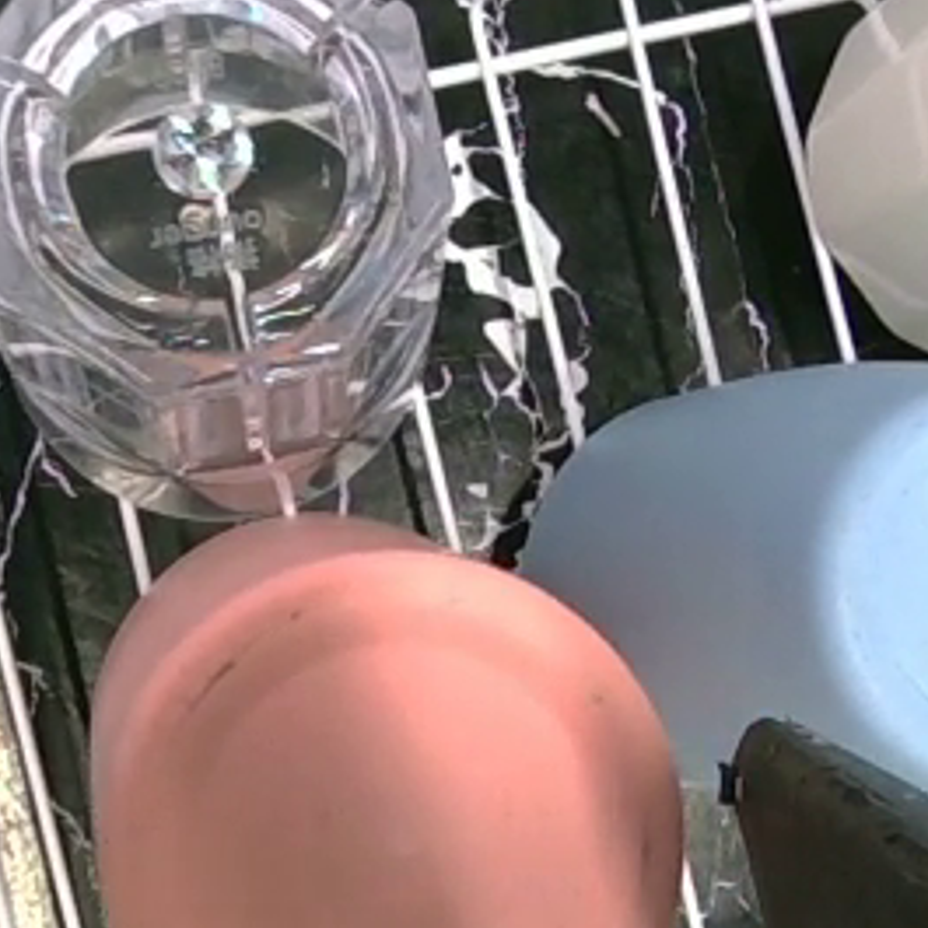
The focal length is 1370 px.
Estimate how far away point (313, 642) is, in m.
0.13
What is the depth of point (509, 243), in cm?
29.5
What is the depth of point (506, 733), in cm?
12.9
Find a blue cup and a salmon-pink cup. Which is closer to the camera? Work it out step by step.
Blue cup: at (926, 565), depth ≈ 16.8 cm
Salmon-pink cup: at (379, 775), depth ≈ 12.7 cm
Compare the depths: 12.7 < 16.8
Closer: salmon-pink cup
